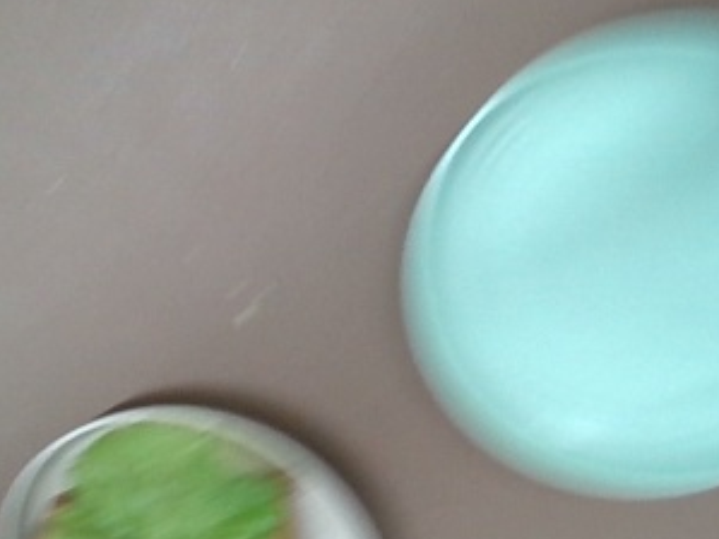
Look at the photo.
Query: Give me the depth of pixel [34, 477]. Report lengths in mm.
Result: 469mm
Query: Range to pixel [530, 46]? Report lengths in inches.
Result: 15.3in
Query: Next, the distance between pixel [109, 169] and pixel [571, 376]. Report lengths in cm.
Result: 23.3cm
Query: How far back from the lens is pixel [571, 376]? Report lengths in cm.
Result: 42.2cm
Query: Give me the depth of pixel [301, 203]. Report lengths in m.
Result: 0.424m
